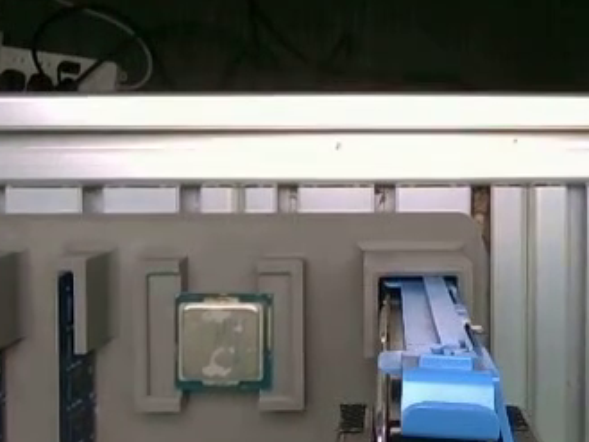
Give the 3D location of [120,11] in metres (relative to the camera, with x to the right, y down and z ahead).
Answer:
(-0.272, -0.333, 1.146)

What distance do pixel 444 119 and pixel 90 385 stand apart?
0.582ft

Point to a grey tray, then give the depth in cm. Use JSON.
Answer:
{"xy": [303, 439], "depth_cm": 29.7}

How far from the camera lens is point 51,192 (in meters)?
0.31

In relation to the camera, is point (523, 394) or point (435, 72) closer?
point (523, 394)

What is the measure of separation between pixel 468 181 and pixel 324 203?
2.36 inches

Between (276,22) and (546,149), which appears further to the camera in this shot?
(276,22)

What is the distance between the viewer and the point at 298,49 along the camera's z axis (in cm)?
111.2

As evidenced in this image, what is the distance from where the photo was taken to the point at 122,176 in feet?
1.00

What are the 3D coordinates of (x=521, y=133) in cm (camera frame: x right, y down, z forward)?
(9.4, -3.6, 28.4)

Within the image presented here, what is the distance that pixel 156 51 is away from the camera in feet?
3.75

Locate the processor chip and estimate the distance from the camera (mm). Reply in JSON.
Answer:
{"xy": [221, 342], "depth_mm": 284}

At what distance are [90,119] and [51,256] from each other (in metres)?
0.06

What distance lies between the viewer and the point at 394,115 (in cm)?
28.8

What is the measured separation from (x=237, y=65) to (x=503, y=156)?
888 millimetres

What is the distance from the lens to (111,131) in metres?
0.30

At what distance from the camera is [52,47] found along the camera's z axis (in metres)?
1.17

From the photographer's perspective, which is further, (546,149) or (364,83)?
(364,83)

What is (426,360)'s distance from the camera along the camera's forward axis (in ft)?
0.49
